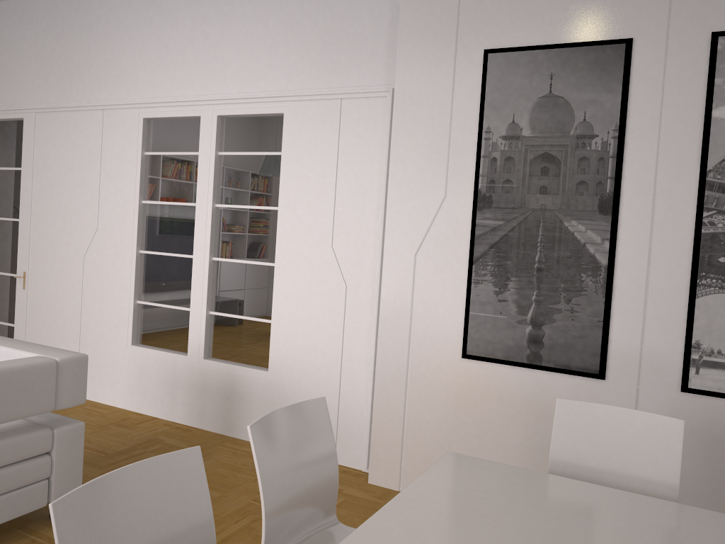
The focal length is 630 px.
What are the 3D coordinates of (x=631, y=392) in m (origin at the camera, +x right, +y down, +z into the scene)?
(1.40, 0.69, 3.25)

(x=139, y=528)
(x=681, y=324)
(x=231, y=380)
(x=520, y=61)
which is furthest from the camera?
(x=231, y=380)

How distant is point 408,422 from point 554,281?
48.4 inches

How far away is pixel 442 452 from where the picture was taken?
12.2ft

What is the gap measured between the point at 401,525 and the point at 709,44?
2728mm

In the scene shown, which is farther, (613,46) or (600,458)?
(613,46)

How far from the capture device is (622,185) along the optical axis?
3265mm

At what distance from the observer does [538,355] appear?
345 cm

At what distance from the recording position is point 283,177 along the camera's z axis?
4.42 m

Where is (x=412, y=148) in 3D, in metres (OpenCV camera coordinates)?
(0.30, -0.67, 3.80)

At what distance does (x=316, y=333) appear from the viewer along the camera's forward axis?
431 cm

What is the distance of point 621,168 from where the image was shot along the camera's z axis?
3260 millimetres

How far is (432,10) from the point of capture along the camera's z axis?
3.74m

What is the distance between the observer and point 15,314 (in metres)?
5.76

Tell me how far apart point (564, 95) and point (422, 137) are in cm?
84

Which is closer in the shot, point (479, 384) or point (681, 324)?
point (681, 324)

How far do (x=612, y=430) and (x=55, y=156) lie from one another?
5.02 metres

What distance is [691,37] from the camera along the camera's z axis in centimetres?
312

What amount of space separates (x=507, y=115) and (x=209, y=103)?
7.59 feet

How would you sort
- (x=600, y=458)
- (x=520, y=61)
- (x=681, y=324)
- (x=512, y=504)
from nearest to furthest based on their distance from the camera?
(x=512, y=504), (x=600, y=458), (x=681, y=324), (x=520, y=61)

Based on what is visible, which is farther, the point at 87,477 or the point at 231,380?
the point at 231,380

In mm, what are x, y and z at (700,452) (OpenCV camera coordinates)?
(1674, 957, 3108)

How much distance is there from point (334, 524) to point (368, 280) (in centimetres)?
196
